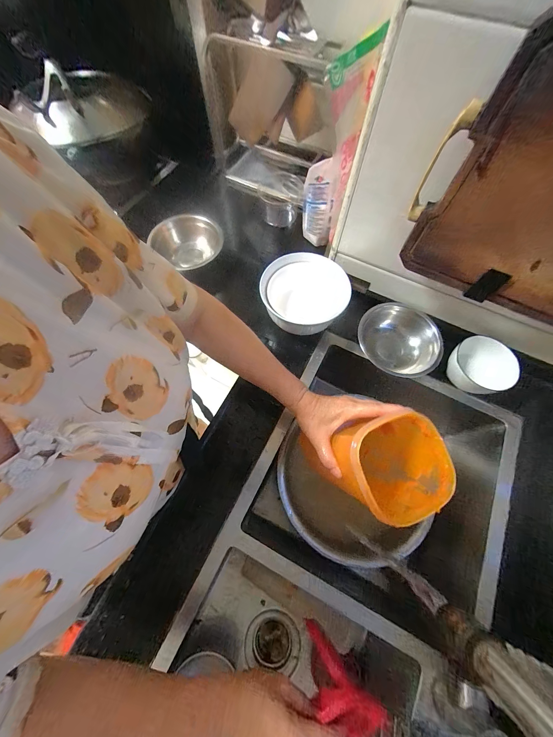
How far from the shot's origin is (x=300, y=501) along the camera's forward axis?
2.044ft

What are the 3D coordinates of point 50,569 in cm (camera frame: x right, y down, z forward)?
(-17.3, 15.3, 19.8)

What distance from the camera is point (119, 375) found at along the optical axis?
0.24m

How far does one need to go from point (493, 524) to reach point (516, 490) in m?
0.08

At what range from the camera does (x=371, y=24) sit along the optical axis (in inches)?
16.35

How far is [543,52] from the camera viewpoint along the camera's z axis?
0.687ft

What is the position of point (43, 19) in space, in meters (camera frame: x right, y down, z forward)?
(-0.623, -0.933, 0.691)

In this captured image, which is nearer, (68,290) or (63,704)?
(68,290)

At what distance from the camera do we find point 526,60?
0.22 metres

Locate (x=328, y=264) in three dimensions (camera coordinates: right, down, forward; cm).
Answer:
(10.6, -21.5, 53.3)

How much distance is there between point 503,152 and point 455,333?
0.33 metres

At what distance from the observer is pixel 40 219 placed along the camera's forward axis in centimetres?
18.4

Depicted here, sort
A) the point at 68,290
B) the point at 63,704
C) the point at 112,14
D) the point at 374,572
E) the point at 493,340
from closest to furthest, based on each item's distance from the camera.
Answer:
1. the point at 68,290
2. the point at 63,704
3. the point at 493,340
4. the point at 374,572
5. the point at 112,14

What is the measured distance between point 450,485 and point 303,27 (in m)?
0.86

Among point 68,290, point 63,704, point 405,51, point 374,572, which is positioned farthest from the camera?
point 374,572

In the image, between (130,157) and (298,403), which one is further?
(130,157)

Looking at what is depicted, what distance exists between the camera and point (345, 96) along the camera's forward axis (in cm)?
45.3

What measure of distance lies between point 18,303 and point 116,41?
39.74 inches

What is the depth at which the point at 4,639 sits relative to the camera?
18.4cm

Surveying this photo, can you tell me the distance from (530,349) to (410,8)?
54.2 cm

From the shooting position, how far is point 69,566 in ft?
0.69

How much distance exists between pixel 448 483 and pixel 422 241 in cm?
33.9

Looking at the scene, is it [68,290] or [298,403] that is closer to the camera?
[68,290]
